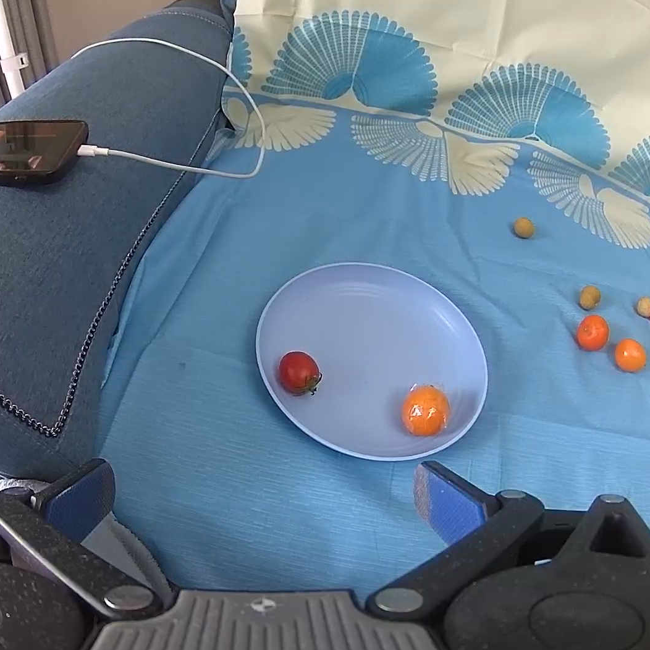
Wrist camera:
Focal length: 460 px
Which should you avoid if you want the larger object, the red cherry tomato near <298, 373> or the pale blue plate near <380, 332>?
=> the red cherry tomato
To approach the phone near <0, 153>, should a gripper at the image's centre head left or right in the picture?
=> left
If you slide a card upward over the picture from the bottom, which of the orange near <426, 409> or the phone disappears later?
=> the phone
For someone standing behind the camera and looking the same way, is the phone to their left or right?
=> left
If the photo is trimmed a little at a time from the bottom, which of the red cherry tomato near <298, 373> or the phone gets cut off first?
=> the red cherry tomato
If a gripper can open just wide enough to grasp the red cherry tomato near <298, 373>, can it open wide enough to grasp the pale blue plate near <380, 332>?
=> no
